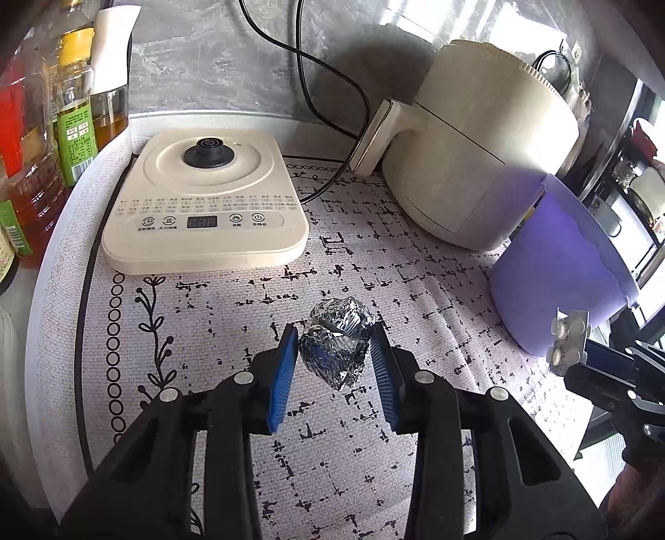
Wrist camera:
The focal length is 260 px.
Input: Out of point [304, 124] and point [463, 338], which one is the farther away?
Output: point [304, 124]
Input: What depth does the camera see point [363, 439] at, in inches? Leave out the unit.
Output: 5.3
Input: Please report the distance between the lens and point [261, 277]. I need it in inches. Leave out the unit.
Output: 7.6
